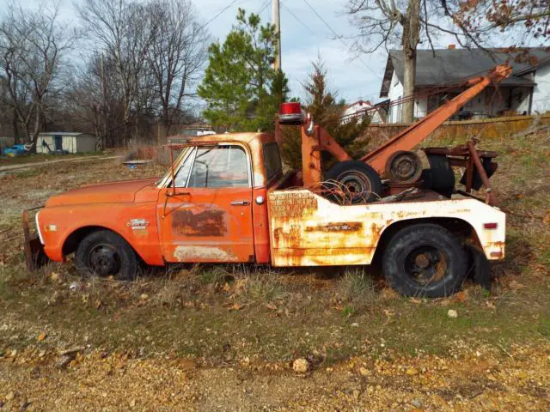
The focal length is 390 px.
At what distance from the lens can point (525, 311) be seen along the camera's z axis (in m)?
3.76

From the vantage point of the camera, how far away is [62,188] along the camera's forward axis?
11.9 metres

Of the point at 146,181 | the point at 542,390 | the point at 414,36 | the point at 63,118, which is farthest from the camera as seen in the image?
the point at 63,118

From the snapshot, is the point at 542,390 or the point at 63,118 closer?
the point at 542,390

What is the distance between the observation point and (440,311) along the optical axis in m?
3.76

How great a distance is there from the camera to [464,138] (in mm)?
13305

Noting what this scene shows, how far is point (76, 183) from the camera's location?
12922 mm

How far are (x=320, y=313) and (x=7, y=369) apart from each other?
107 inches

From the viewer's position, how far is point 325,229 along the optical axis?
4.01 metres

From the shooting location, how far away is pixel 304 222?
4027mm

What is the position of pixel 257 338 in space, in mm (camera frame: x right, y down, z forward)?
(-155, 1172, 3467)

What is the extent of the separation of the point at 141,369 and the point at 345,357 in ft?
5.38

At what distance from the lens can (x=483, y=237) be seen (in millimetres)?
3871

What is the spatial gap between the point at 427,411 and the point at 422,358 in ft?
2.05

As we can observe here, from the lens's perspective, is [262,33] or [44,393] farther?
[262,33]

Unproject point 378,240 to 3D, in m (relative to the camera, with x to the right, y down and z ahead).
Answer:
(1.06, 0.36, 4.02)

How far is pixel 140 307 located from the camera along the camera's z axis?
161 inches

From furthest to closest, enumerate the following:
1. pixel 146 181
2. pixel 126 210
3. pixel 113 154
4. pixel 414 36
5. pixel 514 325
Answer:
pixel 113 154 > pixel 414 36 > pixel 146 181 > pixel 126 210 > pixel 514 325

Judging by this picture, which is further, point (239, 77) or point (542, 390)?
point (239, 77)

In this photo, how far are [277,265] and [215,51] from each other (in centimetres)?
1163

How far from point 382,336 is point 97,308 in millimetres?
2873

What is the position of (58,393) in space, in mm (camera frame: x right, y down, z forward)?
(-1590, 1376, 2879)

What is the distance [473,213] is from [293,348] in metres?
2.20
